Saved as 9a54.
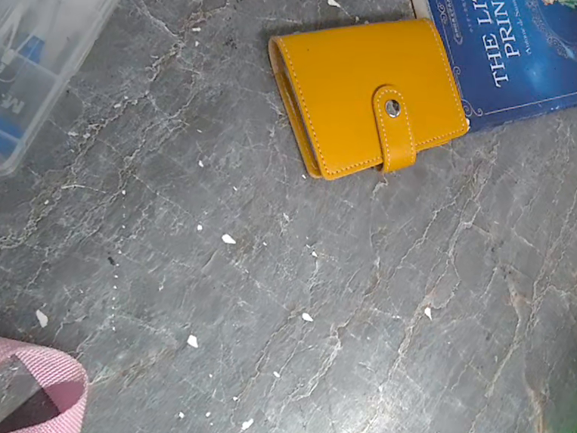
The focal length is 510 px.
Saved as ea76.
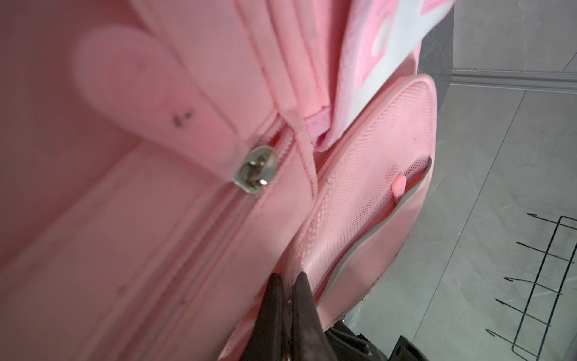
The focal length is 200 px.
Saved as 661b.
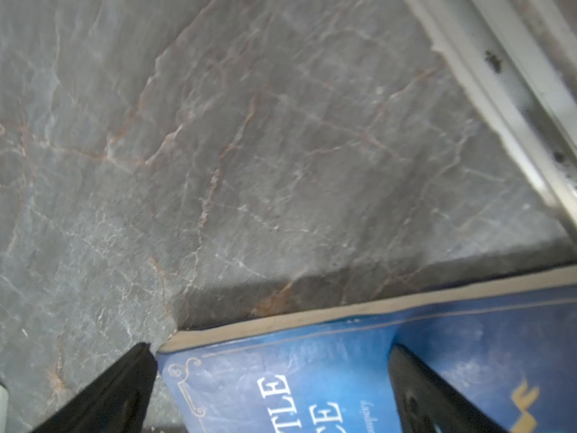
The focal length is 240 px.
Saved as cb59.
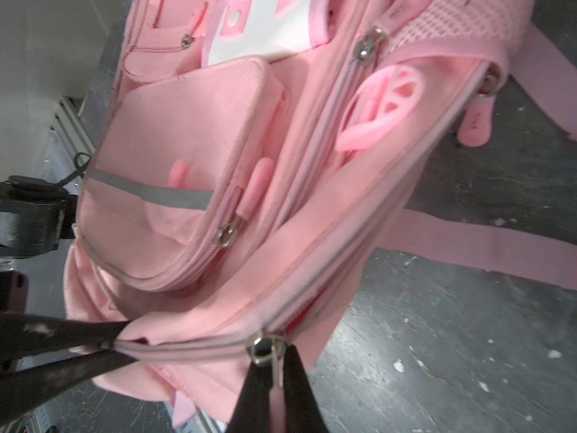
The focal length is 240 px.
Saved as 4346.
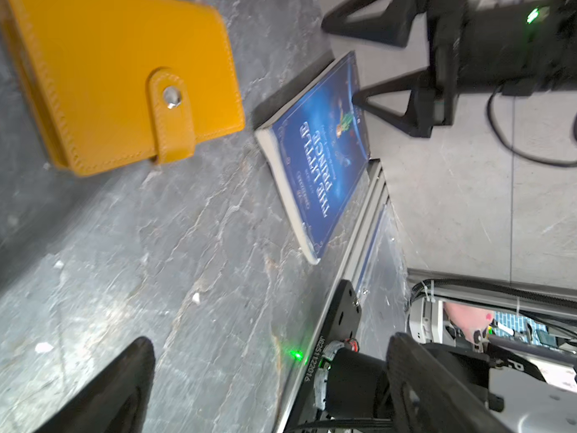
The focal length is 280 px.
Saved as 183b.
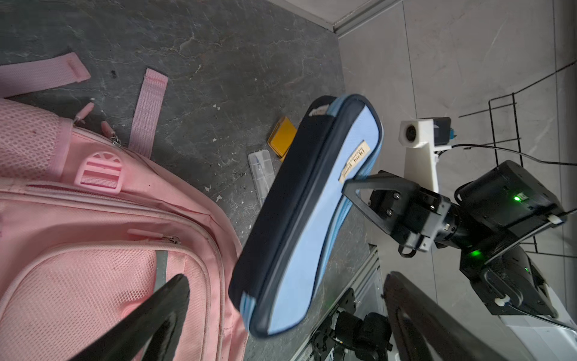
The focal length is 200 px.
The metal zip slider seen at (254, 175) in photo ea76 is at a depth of 0.060m.
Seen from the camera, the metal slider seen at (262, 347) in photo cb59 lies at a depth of 0.080m.
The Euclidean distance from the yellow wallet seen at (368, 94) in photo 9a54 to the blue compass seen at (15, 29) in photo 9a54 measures 0.163m.
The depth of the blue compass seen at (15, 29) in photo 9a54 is 0.249m.
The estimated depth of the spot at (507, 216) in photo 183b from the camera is 0.221m.
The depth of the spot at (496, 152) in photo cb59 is 0.185m.
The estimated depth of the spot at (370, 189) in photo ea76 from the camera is 0.128m.
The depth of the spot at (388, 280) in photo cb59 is 0.213m.
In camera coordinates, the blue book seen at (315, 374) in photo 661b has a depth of 0.100m.
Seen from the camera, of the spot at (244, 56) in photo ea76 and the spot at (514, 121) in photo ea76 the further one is the spot at (514, 121) in photo ea76.
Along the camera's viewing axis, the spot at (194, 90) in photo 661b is 0.097m out.
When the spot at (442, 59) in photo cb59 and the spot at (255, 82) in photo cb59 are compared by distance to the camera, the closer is the spot at (442, 59) in photo cb59.
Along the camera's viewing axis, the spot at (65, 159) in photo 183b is 0.179m out.
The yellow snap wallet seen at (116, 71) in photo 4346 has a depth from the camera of 0.121m.
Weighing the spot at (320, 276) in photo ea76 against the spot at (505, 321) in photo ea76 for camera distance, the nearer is the spot at (320, 276) in photo ea76.
